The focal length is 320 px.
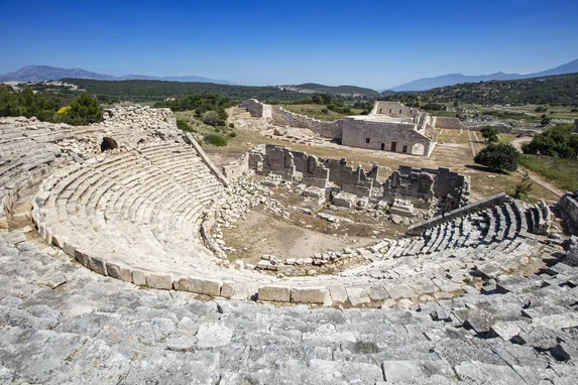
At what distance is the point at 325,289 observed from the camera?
7433 millimetres

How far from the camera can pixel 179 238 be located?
12.7m

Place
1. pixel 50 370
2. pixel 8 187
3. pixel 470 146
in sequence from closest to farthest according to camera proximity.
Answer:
1. pixel 50 370
2. pixel 8 187
3. pixel 470 146

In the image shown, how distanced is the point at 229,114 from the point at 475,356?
152 ft

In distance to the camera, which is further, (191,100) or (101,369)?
(191,100)

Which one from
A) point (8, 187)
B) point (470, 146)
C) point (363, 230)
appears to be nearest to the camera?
point (8, 187)

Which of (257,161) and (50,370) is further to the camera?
(257,161)

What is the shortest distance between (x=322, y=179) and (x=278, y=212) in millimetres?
4871

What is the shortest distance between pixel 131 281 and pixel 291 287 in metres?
3.56

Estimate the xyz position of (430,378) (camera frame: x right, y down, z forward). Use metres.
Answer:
(1.67, 2.20, 3.79)

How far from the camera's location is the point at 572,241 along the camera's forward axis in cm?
1048

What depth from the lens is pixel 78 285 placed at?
20.3ft

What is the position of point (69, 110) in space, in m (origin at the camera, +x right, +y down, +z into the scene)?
(-21.74, -8.13, 31.31)

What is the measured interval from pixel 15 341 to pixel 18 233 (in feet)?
15.9

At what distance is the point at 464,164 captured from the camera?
96.1ft

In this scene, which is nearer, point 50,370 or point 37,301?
point 50,370

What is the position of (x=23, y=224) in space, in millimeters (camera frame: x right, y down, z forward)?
(-7320, 875, 8752)

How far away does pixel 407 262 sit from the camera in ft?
36.7

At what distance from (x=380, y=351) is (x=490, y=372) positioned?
1.42 m

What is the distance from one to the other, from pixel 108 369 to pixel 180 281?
337cm

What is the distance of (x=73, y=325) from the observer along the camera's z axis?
4.63 meters

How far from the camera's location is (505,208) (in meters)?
14.8

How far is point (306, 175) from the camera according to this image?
2203cm
